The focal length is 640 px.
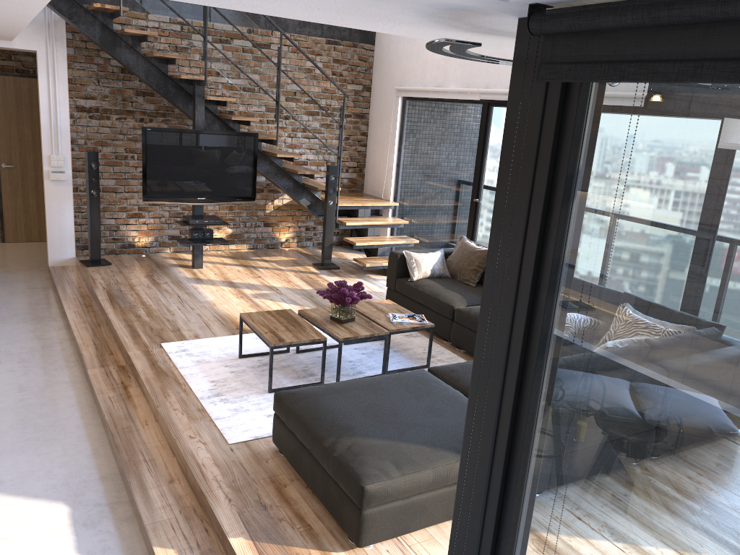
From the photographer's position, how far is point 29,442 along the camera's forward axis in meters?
3.80

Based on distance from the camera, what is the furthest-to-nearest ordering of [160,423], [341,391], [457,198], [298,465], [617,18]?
[457,198]
[160,423]
[341,391]
[298,465]
[617,18]

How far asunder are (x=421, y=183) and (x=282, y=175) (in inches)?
66.3

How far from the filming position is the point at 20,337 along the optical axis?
5351mm

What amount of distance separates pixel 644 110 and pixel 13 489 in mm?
3534

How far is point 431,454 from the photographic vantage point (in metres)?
2.94

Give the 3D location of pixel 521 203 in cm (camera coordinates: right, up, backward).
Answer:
(30, 16, -125)

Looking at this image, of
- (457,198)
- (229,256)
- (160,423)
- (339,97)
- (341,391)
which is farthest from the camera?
(339,97)

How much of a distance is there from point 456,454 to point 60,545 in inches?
74.2

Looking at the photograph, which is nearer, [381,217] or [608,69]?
[608,69]

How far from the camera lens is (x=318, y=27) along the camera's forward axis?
7.90 meters

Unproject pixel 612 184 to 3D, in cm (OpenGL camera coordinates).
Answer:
(42, 18, -111)

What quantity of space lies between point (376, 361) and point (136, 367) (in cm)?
173

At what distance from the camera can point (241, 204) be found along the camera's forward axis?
8.02 meters

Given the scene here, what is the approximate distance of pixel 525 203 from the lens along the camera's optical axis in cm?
124

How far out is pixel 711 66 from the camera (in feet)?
2.77

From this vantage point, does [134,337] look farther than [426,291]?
No

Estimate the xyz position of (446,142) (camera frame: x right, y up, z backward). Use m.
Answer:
(0.87, 1.65, -7.30)

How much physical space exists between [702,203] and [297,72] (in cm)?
647

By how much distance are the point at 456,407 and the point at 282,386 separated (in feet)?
4.58

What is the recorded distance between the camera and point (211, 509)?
3015 mm

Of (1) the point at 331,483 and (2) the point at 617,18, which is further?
(1) the point at 331,483

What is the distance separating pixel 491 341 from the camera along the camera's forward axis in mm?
1356
